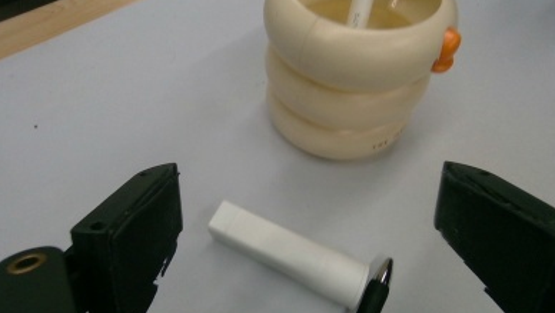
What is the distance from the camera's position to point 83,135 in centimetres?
22.7

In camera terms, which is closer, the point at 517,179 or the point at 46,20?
the point at 517,179

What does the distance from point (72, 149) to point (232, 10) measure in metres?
0.197

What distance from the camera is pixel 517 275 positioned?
0.221ft

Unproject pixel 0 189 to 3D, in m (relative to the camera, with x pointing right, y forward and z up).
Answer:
(-0.184, 0.203, -0.022)

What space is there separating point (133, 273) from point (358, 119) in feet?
0.457

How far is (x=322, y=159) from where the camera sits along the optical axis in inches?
8.65

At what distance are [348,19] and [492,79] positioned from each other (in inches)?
6.48

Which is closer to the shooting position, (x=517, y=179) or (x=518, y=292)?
(x=518, y=292)

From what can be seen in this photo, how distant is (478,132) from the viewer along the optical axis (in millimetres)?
236

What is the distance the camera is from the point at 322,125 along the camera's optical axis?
0.185 m

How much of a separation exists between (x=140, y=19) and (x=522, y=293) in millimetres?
342

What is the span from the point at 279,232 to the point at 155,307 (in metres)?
0.080

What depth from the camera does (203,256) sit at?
18.2 cm

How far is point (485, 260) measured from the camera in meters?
0.075

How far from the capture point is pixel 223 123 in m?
0.235

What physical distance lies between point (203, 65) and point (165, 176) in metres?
0.204

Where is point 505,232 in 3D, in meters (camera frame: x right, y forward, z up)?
(0.051, 0.070, -0.017)

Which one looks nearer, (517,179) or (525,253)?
(525,253)

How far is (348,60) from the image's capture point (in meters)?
0.142

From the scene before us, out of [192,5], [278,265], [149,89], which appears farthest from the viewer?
[192,5]

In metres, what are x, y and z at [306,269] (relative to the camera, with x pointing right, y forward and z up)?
(0.015, 0.160, -0.059)

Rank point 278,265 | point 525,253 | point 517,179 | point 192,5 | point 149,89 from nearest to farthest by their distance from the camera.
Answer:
point 525,253
point 278,265
point 517,179
point 149,89
point 192,5
